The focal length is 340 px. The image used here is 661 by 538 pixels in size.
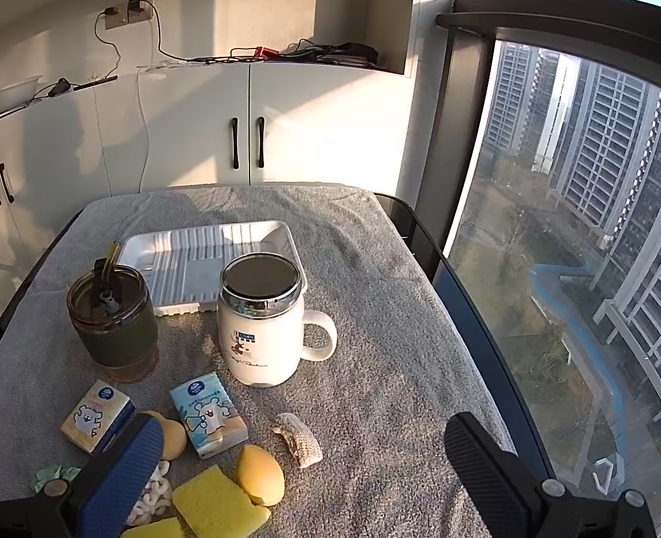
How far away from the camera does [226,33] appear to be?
0.903 metres

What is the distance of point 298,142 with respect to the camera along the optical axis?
2.624ft

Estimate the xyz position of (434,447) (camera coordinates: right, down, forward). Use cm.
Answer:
(11.1, 17.8, 30.3)

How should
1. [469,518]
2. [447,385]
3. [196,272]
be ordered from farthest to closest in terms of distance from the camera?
[196,272] > [447,385] > [469,518]

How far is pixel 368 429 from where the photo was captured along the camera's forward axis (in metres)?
0.315

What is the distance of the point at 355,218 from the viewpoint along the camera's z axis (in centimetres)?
67.6

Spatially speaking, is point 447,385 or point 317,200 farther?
point 317,200

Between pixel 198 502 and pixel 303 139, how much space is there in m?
0.775

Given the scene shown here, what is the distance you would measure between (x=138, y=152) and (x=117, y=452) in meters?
0.846

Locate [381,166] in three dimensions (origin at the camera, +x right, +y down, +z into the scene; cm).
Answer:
(13.6, -27.4, 87.7)

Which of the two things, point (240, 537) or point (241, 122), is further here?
point (241, 122)

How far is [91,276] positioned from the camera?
29.9cm

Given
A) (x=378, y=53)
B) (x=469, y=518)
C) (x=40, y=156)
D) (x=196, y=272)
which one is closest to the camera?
(x=469, y=518)

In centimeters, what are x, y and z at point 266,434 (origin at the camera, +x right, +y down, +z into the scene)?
(-6.1, 15.9, 29.9)

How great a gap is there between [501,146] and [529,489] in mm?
1099

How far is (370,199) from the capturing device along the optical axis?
755 mm

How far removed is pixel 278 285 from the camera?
0.298m

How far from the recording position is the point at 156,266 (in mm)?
491

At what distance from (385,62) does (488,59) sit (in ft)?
0.990

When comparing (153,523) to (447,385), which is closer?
(153,523)

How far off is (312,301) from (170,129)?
579mm

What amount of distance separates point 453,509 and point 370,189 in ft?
2.609

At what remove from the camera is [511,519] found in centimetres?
5.8
